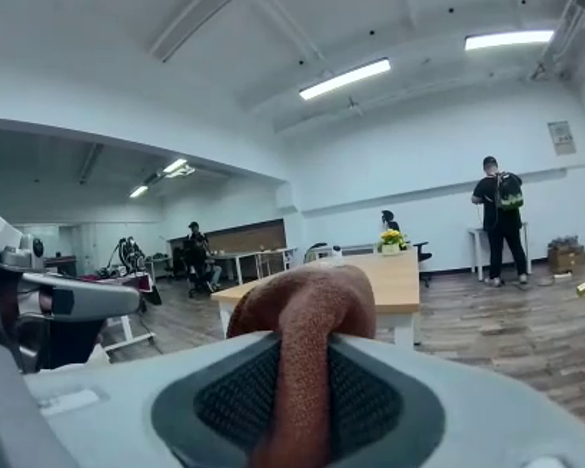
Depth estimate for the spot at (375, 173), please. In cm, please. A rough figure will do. 349 centimeters
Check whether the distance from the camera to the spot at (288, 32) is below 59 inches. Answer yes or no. No
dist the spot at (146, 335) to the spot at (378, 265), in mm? 2487 millimeters
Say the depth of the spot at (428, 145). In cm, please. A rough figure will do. 297 centimeters
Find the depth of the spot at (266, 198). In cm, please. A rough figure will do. 481 centimeters
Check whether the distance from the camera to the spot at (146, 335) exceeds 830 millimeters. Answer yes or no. Yes
